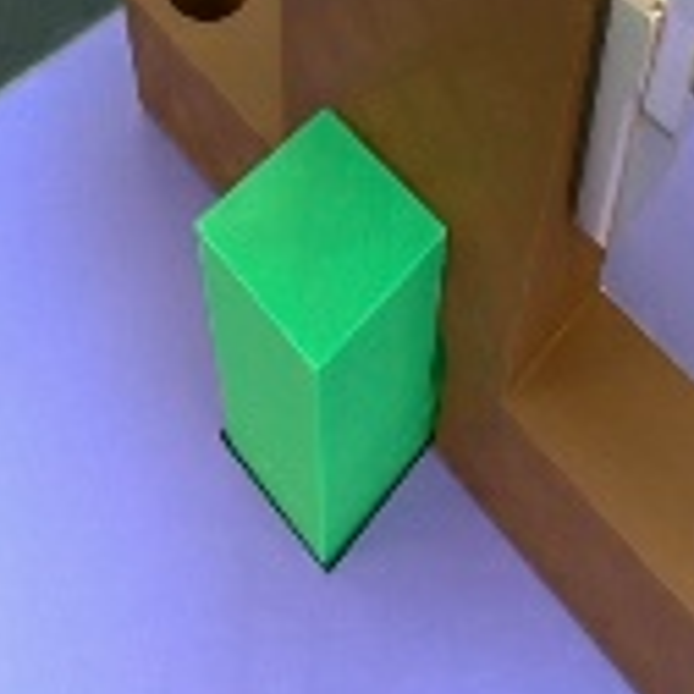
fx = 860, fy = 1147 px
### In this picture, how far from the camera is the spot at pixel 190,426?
Around 0.189 m.

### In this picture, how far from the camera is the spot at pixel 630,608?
Around 0.152 m.

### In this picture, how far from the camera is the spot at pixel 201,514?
Around 0.181 m.

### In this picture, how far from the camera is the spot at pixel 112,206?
Around 0.214 m.

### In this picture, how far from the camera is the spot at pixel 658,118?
Around 0.106 m.

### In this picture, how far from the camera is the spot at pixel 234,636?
Around 0.171 m.

